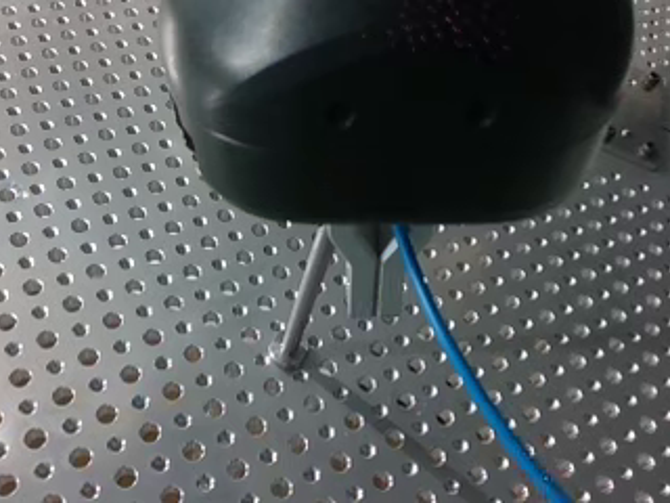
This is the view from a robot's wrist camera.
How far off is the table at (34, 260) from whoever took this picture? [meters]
0.302 meters.
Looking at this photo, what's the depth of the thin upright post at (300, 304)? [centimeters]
25.9 centimeters.
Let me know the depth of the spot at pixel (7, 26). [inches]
15.2 inches.
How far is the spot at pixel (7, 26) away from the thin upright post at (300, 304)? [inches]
10.7 inches.
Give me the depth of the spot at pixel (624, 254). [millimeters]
384 millimeters.
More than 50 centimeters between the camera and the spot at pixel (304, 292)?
No.
